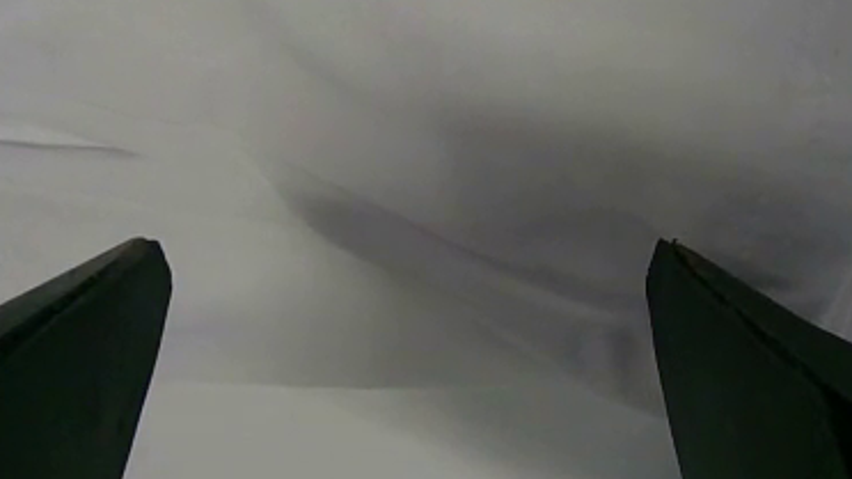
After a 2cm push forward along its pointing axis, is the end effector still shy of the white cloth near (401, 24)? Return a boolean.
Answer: true
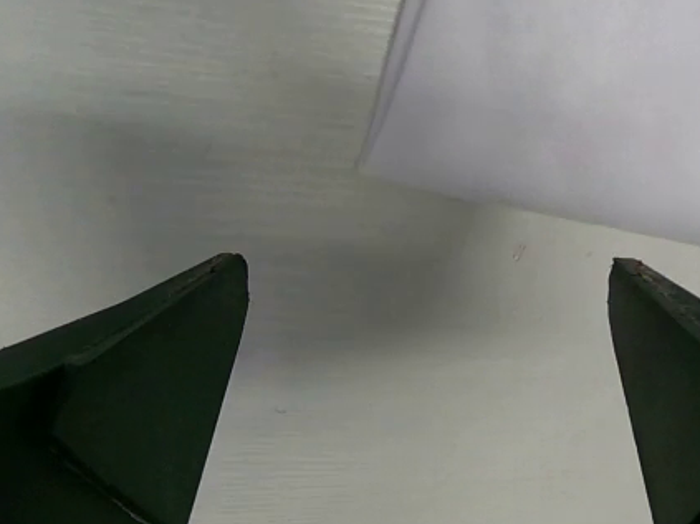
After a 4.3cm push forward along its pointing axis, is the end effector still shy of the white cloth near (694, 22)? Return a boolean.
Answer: true
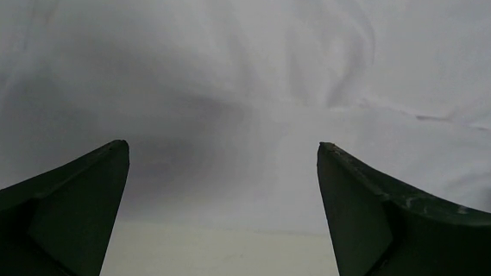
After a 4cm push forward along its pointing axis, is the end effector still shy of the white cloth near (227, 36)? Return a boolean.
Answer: true
